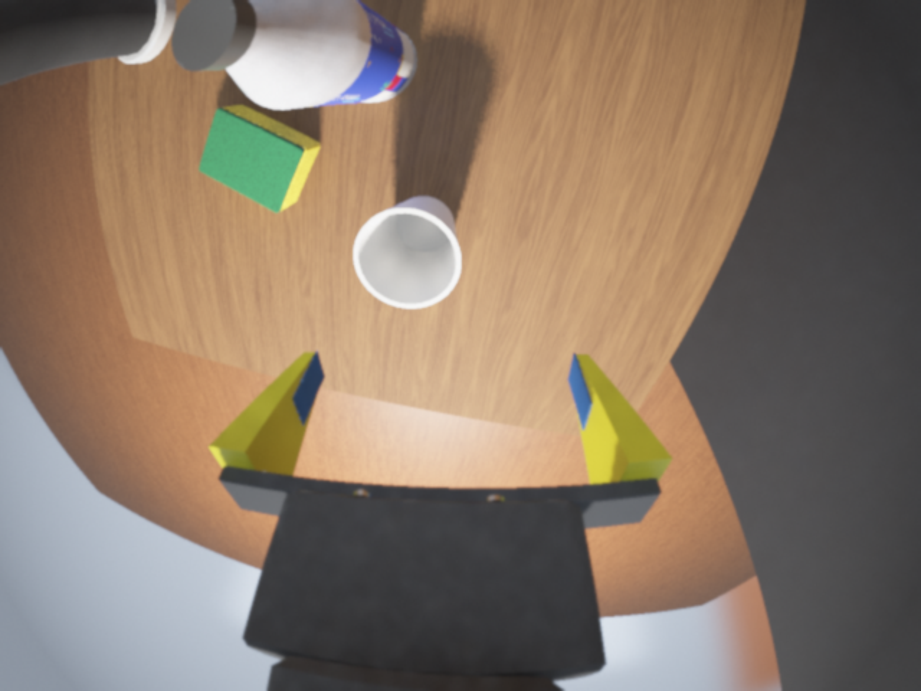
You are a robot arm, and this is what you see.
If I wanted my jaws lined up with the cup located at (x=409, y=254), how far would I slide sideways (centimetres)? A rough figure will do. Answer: For the cup located at (x=409, y=254): 4 centimetres to the left.
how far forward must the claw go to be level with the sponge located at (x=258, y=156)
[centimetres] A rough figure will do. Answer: Approximately 18 centimetres.
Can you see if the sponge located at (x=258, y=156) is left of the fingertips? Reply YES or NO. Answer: YES
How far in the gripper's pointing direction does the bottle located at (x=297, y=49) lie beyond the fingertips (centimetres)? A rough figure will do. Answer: 4 centimetres from the fingertips.
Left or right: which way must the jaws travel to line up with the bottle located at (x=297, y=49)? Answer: Hmm, left.
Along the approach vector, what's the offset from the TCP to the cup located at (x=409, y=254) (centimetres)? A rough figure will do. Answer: Something like 20 centimetres.
